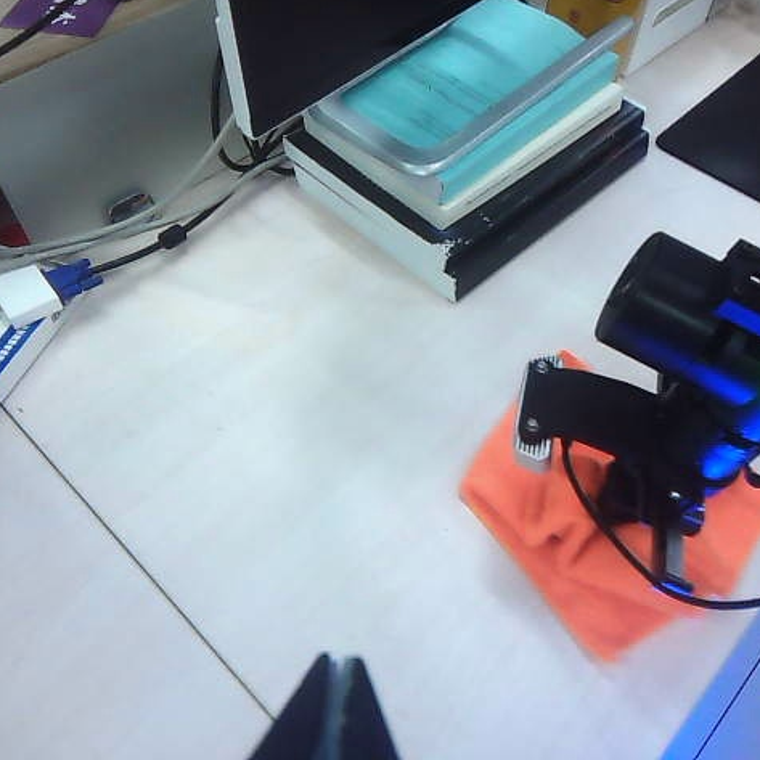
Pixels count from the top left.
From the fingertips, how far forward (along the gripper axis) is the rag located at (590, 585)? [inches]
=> 11.4
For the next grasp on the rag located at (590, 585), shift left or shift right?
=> right
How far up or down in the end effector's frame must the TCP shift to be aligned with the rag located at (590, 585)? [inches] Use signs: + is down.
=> 10.8
